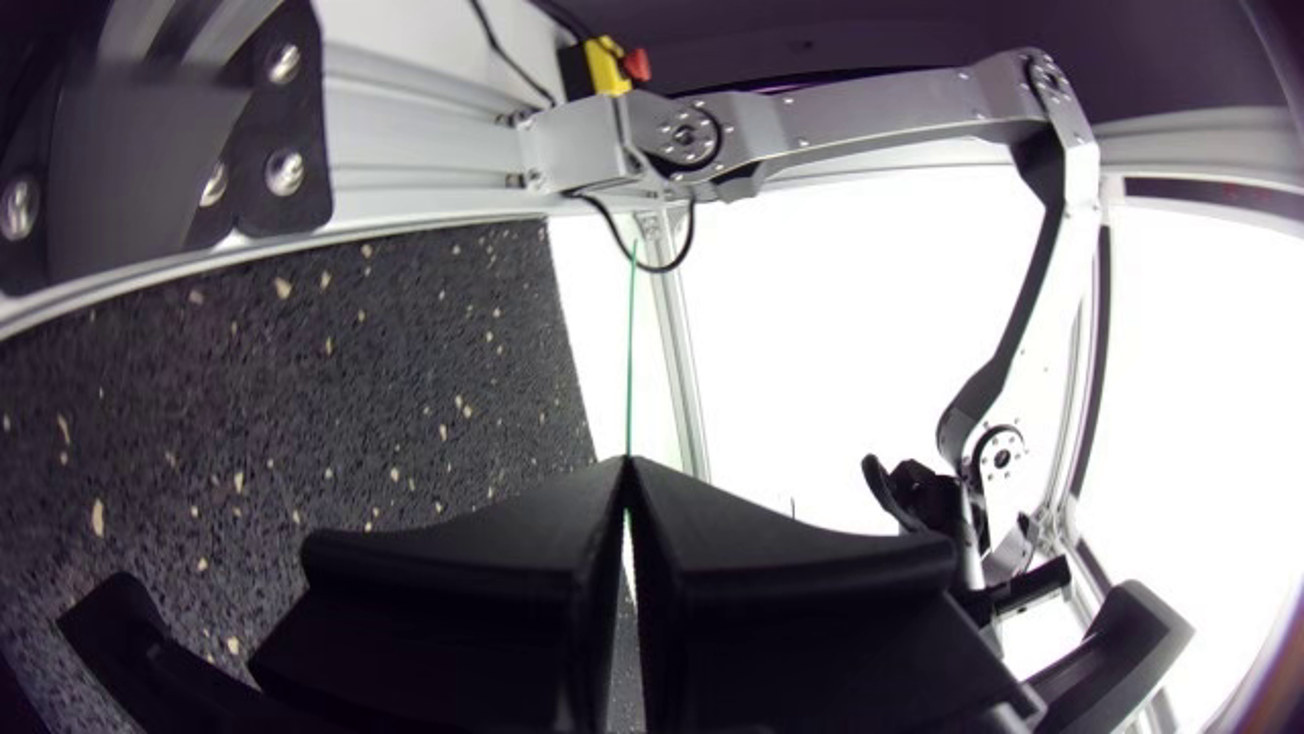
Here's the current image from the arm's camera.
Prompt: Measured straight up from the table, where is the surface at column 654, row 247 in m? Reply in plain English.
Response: Measured up from the table, the surface at column 654, row 247 is at 0.000 m.

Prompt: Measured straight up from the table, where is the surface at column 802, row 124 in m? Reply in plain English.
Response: The surface at column 802, row 124 is 0.195 m above the table.

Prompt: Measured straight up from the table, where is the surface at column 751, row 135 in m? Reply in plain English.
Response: The surface at column 751, row 135 is 0.162 m above the table.

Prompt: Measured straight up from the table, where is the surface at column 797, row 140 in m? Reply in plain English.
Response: Relative to the table, the height of the surface at column 797, row 140 is 0.189 m.

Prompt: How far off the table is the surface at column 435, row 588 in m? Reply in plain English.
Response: The surface at column 435, row 588 is 0.124 m above the table.

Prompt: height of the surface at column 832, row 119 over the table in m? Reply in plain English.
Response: Measured up from the table, the surface at column 832, row 119 is at 0.214 m.

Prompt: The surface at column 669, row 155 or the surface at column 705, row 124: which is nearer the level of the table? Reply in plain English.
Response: The one that's lower is the surface at column 669, row 155.

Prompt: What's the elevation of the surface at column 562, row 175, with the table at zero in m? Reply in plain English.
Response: The surface at column 562, row 175 is 0.042 m above the table.

